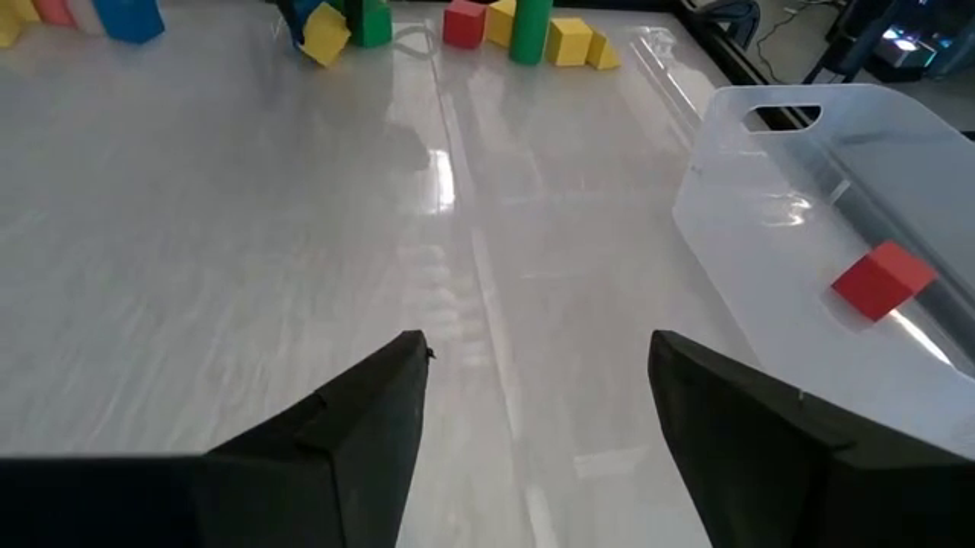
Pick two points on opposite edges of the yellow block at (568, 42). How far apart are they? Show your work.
Physical size ≈ 3.9 cm
Edge pixels: (547, 42), (590, 42)
Size in pixels = 590 - 547 = 43 px
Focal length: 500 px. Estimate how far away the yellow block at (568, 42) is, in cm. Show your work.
Depth = focal length × physical size / size in pixels = 500 × 3.9 / 43 = 45.3 cm
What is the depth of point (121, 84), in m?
0.369
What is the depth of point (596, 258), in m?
0.306
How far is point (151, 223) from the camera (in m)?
0.286
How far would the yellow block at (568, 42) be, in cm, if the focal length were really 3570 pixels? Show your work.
Depth = focal length × physical size / size in pixels = 3570 × 3.9 / 43 = 323.8 cm
